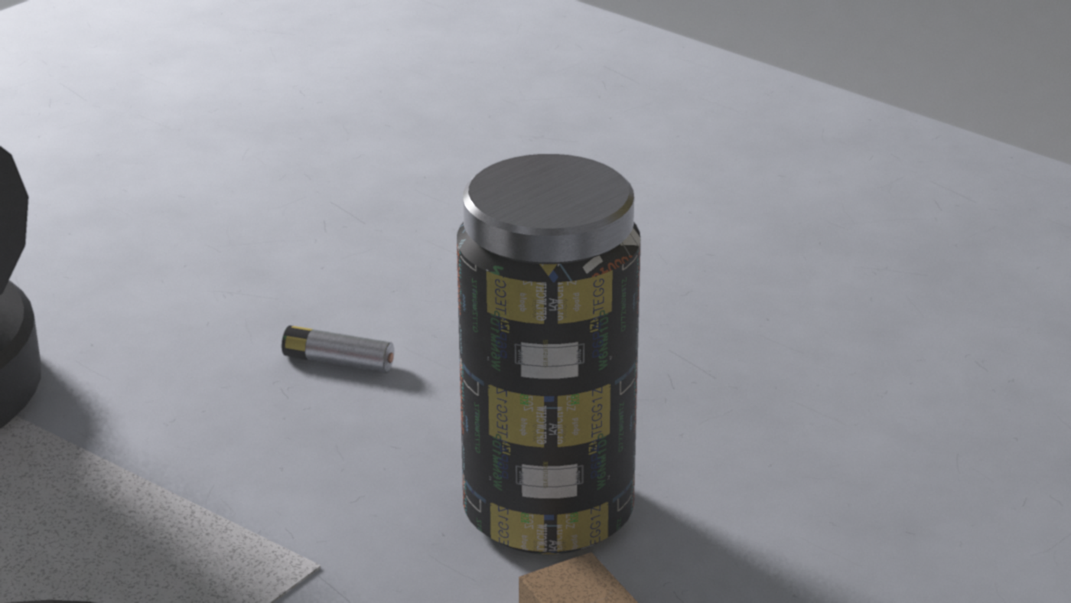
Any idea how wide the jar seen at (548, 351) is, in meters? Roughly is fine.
0.07m
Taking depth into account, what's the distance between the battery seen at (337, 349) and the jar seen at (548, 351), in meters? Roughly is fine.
0.19m
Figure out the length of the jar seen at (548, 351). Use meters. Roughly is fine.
0.16m
